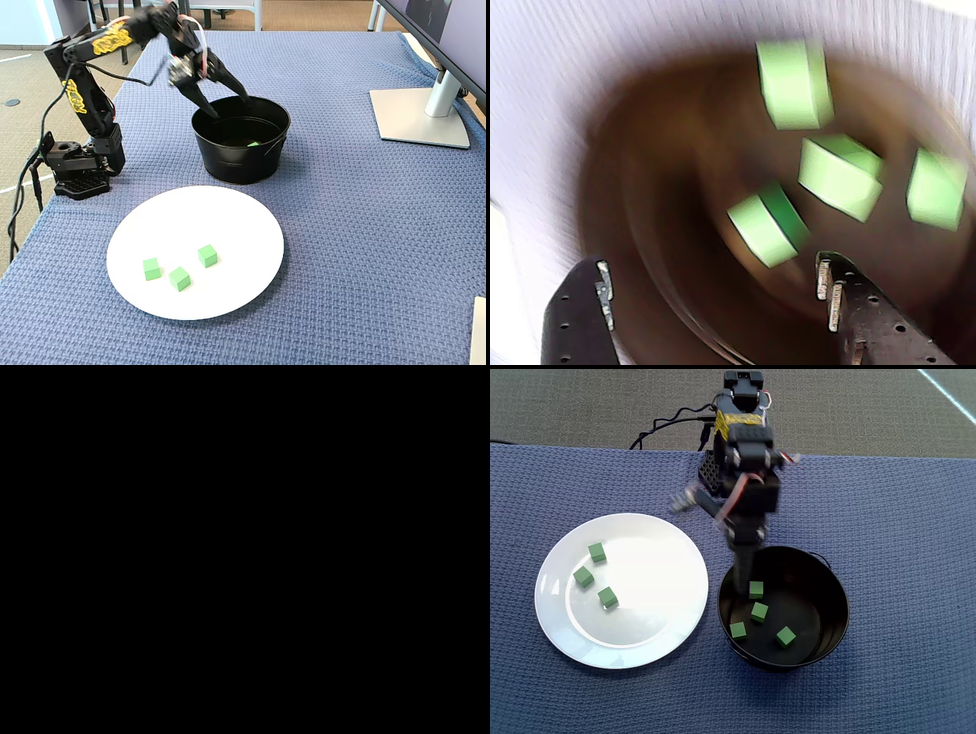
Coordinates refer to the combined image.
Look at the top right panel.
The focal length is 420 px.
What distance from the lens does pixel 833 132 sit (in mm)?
237

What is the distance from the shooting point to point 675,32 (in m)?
0.222

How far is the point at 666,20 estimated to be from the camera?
0.720ft

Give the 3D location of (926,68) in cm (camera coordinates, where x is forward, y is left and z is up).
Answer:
(19.3, -8.4, 5.7)

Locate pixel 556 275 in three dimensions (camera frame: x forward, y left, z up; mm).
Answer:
(353, 203, -93)

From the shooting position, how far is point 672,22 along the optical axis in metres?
0.219

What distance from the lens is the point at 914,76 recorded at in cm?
19.6

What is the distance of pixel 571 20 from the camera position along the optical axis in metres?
0.232

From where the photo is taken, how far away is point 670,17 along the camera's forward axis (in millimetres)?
218

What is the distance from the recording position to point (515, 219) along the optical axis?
0.329 m
